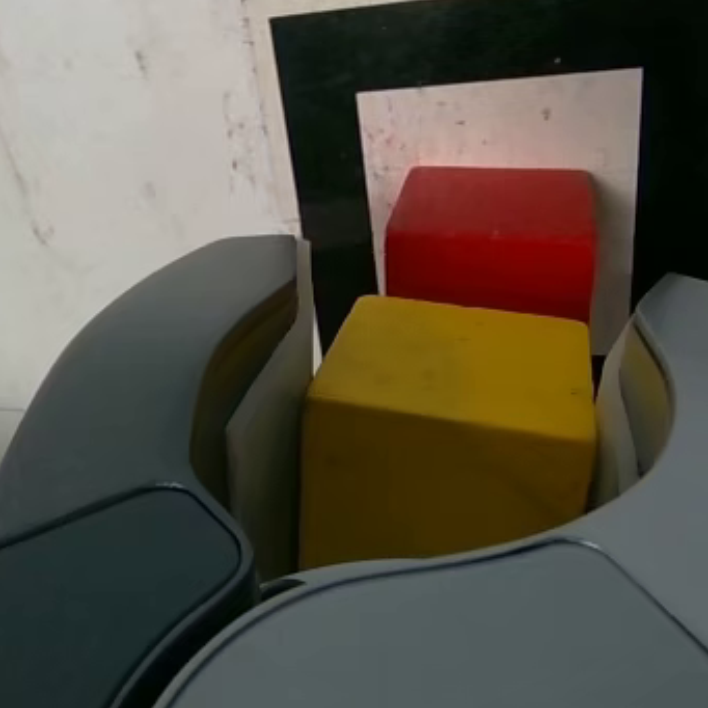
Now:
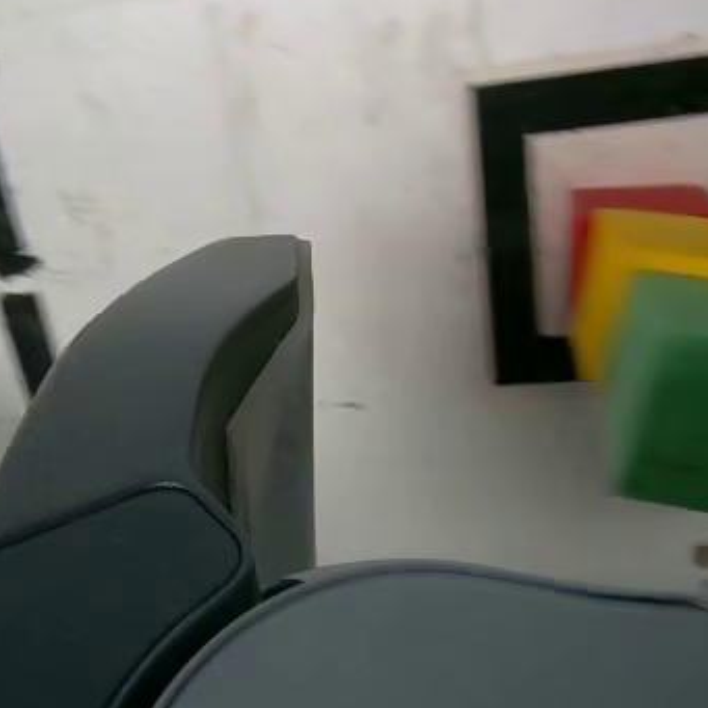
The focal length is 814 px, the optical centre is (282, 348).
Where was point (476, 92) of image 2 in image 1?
[276, 26]
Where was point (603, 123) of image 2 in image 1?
[452, 77]
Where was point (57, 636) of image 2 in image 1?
on the gripper
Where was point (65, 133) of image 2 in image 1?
out of view
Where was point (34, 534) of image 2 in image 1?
on the gripper
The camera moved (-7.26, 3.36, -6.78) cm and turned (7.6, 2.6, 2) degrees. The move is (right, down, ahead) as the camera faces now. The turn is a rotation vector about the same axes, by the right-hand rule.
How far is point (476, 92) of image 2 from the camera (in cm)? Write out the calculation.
In image 1: (276, 26)
Lens distortion: small
Without the rotation = (276, 26) rotated by (-7.6, -2.6, -2) degrees = (231, 146)
Shift in x = 231 - 476 = -245 px
Pixels from centre = 231 - 282 = -51 px
Depth = (focal length * move right - pixels from centre * move ahead) / shift = (814 * (-7.26) - (-51) * (-6.78)) / (-245) = (-5909.64 - 345.78) / (-245) = -6255.42 / (-245) = 25.5 cm
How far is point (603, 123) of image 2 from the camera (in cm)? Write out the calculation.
In image 1: (452, 77)
Lens distortion: small
Without the rotation = (452, 77) rotated by (-7.6, -2.6, -2) degrees = (401, 189)
Shift in x = 401 - 603 = -202 px
Pixels from centre = 401 - 282 = 119 px
Depth = (focal length * move right - pixels from centre * move ahead) / shift = (814 * (-7.26) - 119 * (-6.78)) / (-202) = (-5909.64 - (-806.82)) / (-202) = -5102.82 / (-202) = 25.3 cm
